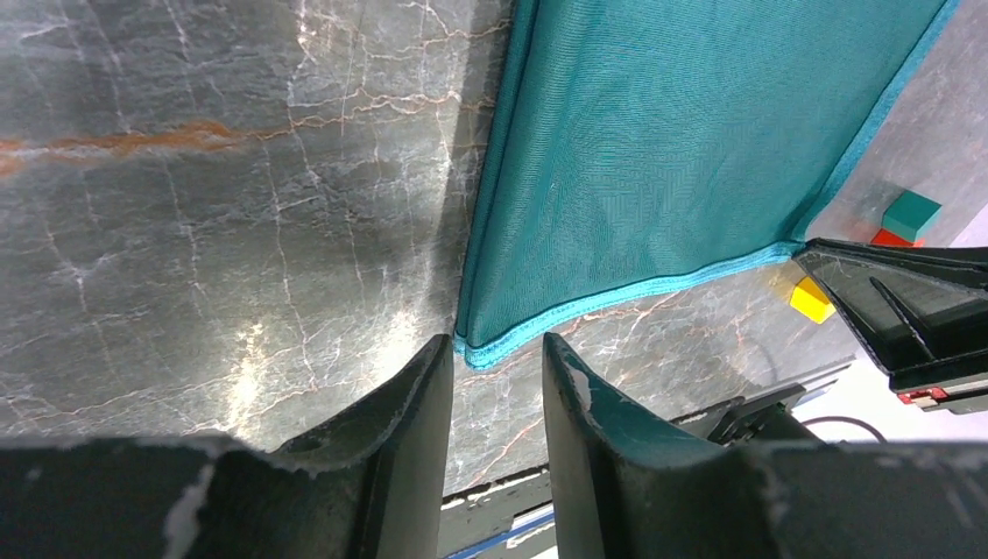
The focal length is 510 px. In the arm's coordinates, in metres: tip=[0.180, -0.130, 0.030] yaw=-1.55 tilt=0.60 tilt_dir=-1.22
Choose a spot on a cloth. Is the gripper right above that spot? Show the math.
Cloth: at (691, 113)
Where the gripper would land: (459, 303)
Offset right in the picture ≈ 0.098 m
Offset up in the picture ≈ 0.042 m
Picture right, in the arm's axes = (cos(yaw), sin(yaw)) = (cos(-1.55), sin(-1.55)) = (0.021, -1.000)
Picture up, in the arm's axes = (-sin(yaw), cos(yaw)) = (1.000, 0.021)
Move = offset right × picture right + offset up × picture up = 0.098 × (0.021, -1.000) + 0.042 × (1.000, 0.021) = (0.044, -0.097) m
Target = tip + move = (0.180, -0.130) + (0.044, -0.097) = (0.224, -0.227) m
Length of the move = √(0.044² + (-0.097)²) = 0.107 m
Lined up (within 0.02 m)? 0.107 ≥ 0.02, so no
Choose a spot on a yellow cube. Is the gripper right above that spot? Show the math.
Yellow cube: at (807, 302)
Where the gripper would land: (459, 303)
Offset right in the picture ≈ 0.281 m
Offset up in the picture ≈ -0.136 m
Picture right, in the arm's axes = (cos(yaw), sin(yaw)) = (cos(-1.55), sin(-1.55)) = (0.021, -1.000)
Picture up, in the arm's axes = (-sin(yaw), cos(yaw)) = (1.000, 0.021)
Move = offset right × picture right + offset up × picture up = 0.281 × (0.021, -1.000) + (-0.136) × (1.000, 0.021) = (-0.130, -0.284) m
Target = tip + move = (0.180, -0.130) + (-0.130, -0.284) = (0.050, -0.414) m
Length of the move = √((-0.130)² + (-0.284)²) = 0.312 m
Lined up (within 0.02 m)? 0.312 ≥ 0.02, so no
